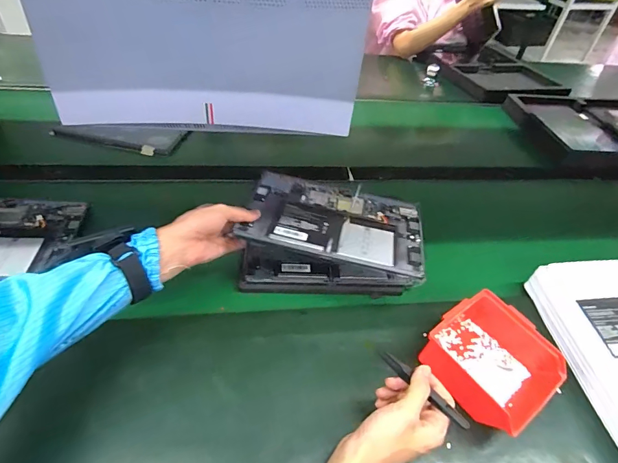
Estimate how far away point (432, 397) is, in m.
0.40
